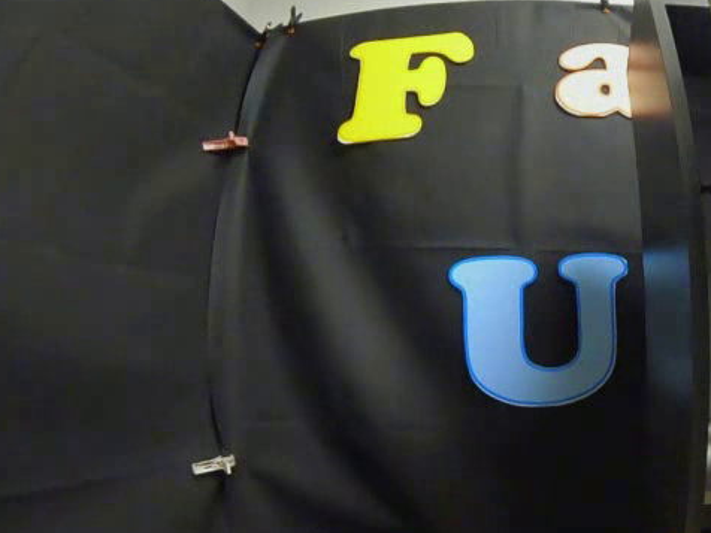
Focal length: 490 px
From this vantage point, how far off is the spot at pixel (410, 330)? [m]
0.894 metres
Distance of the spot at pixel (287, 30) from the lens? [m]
1.111 metres
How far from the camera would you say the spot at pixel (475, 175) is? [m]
0.905 metres
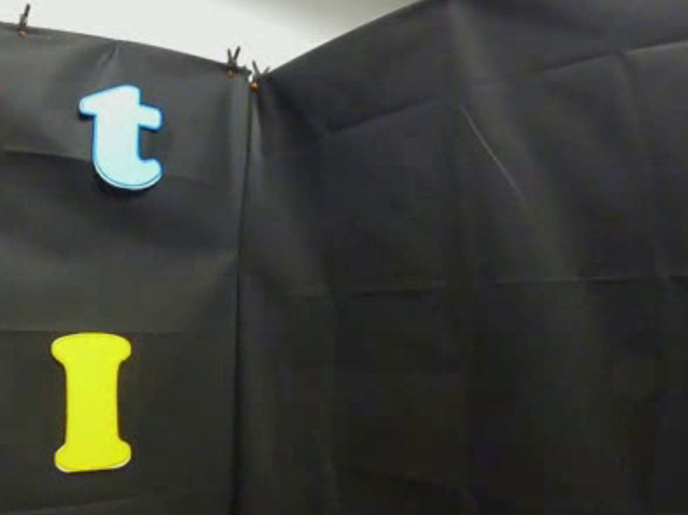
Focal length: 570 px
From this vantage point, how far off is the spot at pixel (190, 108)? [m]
1.160 metres
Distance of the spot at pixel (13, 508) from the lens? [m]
0.767 metres
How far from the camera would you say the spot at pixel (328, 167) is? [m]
1.012 metres
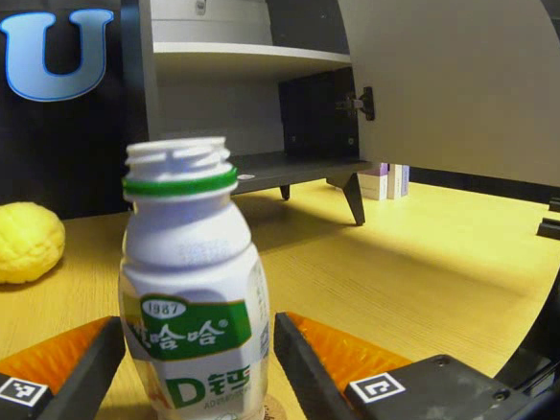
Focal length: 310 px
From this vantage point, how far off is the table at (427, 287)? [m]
0.362 metres
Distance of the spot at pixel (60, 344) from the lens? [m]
0.094 metres
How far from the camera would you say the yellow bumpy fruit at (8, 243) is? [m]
0.293 metres
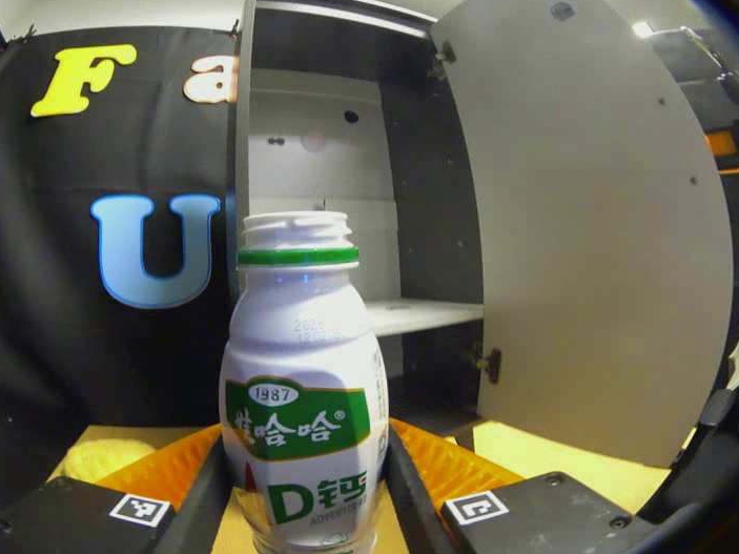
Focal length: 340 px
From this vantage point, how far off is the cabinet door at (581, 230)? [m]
0.352 metres
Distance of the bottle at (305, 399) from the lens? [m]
0.088 metres
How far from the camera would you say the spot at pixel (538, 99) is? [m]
0.364 metres
